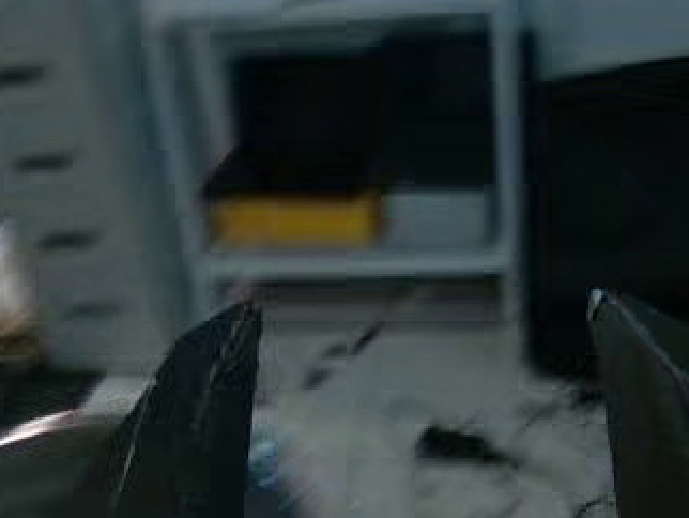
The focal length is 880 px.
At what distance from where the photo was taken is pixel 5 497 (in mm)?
309

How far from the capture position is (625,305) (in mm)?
97

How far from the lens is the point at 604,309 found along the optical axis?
0.095m

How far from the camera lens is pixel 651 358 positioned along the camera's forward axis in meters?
0.095

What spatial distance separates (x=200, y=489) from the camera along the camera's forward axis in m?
0.075

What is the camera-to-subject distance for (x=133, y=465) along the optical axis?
7.6cm
